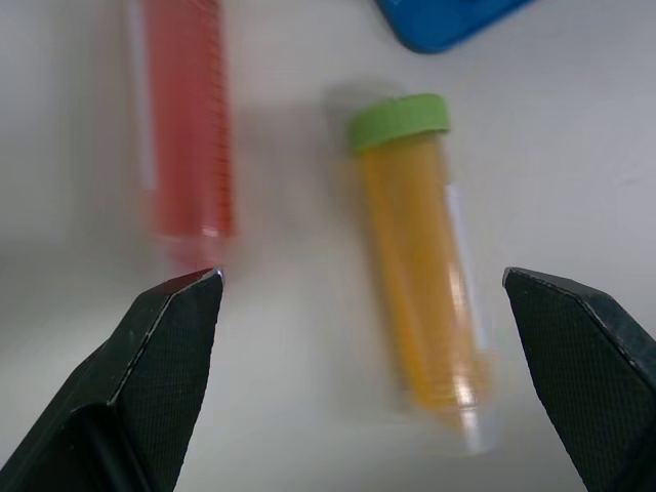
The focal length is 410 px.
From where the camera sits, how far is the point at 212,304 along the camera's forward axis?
9.3 cm

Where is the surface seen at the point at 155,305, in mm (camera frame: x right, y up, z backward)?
(-31, -10, -72)

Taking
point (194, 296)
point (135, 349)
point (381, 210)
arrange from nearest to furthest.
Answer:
point (135, 349) < point (194, 296) < point (381, 210)

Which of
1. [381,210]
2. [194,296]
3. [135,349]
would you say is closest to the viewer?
[135,349]

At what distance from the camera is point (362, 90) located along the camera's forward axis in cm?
15.1

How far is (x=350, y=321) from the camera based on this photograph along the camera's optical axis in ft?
0.495

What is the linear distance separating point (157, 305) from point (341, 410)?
0.326 feet

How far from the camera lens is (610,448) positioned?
64mm

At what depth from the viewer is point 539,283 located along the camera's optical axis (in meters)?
0.085

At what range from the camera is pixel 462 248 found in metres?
0.154

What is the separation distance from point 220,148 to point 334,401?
3.92 inches

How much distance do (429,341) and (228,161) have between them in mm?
93

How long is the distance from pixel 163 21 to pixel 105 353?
0.358 feet

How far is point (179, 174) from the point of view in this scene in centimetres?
12.8

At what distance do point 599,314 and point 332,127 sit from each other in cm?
10.9

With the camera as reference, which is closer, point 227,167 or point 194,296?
point 194,296

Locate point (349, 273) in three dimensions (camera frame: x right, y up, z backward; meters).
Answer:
(0.008, -0.009, -0.151)

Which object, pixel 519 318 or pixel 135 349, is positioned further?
pixel 519 318

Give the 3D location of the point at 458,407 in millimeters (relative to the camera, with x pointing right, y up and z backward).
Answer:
(45, -55, -137)

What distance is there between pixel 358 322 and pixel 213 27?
0.115 m

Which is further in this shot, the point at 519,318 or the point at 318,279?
the point at 318,279

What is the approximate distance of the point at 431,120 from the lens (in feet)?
0.410

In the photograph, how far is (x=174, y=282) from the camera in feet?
0.276
